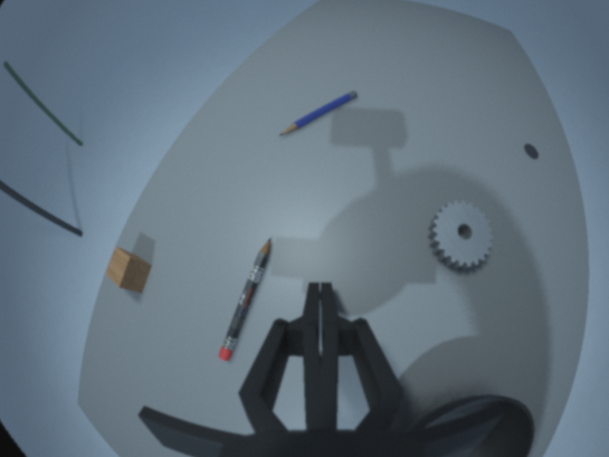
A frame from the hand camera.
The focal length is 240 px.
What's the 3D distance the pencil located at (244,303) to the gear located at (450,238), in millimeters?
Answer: 167 millimeters
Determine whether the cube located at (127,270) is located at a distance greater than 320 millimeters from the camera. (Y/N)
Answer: N
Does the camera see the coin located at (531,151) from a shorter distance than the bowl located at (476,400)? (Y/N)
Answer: N
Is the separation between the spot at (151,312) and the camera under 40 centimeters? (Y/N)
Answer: Y
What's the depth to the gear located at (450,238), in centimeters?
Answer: 15.6 centimeters
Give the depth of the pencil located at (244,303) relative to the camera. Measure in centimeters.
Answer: 17.7 centimeters
